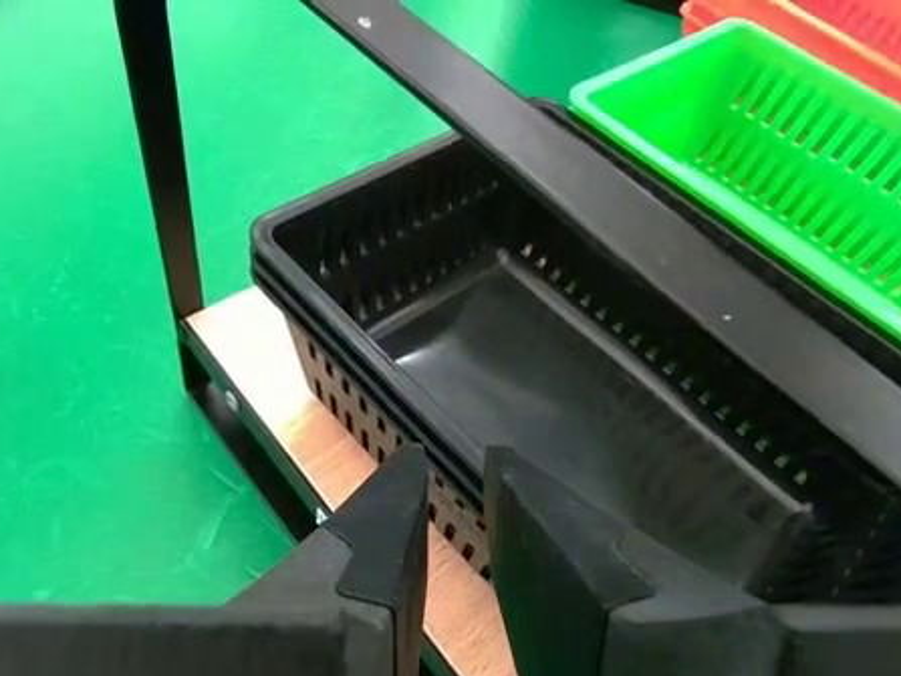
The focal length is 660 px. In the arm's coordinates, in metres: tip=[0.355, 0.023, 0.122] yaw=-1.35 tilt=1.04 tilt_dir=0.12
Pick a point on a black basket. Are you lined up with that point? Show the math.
Black basket: at (482, 340)
Where the gripper would land if it went straight down: (359, 673)
Error right in the picture: about 0.026 m
Error up in the picture: about 0.081 m
Picture right, in the arm's axes = (cos(yaw), sin(yaw)) = (cos(-1.35), sin(-1.35)) = (0.219, -0.976)
Picture up, in the arm's axes = (-sin(yaw), cos(yaw)) = (0.976, 0.219)
Move = error right * picture right + error up * picture up = 0.026 * (0.219, -0.976) + 0.081 * (0.976, 0.219) = (0.085, -0.008) m
Target = tip + move = (0.355, 0.023) + (0.085, -0.008) = (0.440, 0.015) m
Length of the move = sqrt(0.085^2 + (-0.008)^2) = 0.085 m
Lined up (within 0.02 m)? 0.085 >= 0.02, so no
